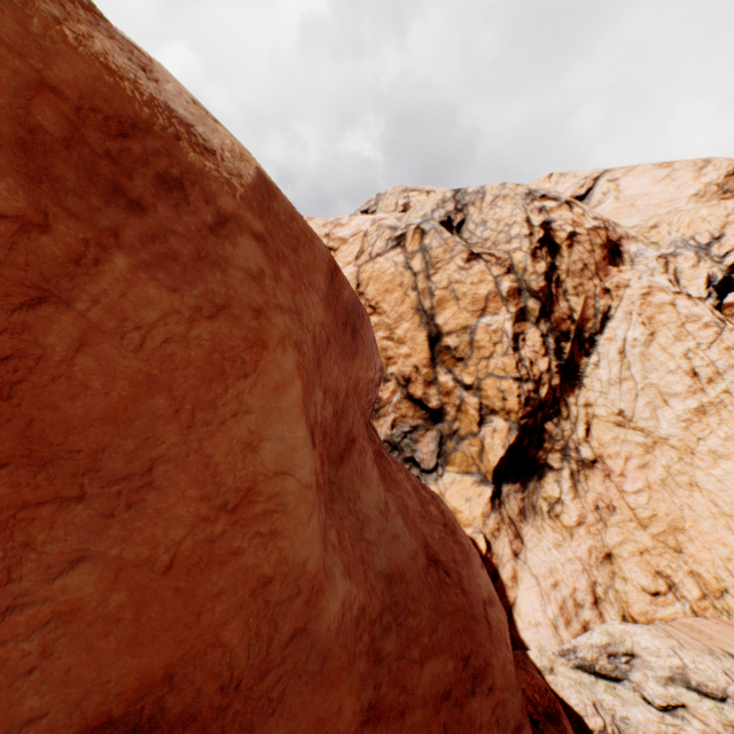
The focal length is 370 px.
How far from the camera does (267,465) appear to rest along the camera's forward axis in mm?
1878

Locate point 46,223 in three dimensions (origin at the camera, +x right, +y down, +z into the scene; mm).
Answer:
(-1024, -460, 1172)

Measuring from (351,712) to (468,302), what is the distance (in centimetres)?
1949

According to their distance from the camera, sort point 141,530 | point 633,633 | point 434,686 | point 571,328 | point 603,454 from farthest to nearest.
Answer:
point 571,328 > point 603,454 > point 633,633 > point 434,686 > point 141,530

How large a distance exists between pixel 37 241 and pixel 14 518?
0.88 meters

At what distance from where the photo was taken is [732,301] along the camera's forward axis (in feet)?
71.9

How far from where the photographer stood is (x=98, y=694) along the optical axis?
1373 millimetres

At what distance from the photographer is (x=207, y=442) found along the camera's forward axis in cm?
160

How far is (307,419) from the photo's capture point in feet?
7.39

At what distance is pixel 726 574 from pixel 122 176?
24.7 metres

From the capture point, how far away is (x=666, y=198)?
47312mm

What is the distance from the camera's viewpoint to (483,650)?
11.8 feet

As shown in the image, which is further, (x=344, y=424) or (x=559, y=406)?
(x=559, y=406)

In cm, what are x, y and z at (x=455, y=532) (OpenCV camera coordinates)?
(130, 242, 536)

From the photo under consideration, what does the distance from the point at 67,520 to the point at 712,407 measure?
26487 millimetres

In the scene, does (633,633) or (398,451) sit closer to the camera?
(633,633)

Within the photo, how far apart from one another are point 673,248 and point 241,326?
31545mm

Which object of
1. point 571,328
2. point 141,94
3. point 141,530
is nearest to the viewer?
point 141,530

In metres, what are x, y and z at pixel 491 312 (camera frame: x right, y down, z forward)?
(6.68, -2.92, 19.70)

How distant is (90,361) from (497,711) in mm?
4536

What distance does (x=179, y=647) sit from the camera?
155 cm

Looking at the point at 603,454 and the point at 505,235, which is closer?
the point at 603,454

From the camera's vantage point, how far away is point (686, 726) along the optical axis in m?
11.9
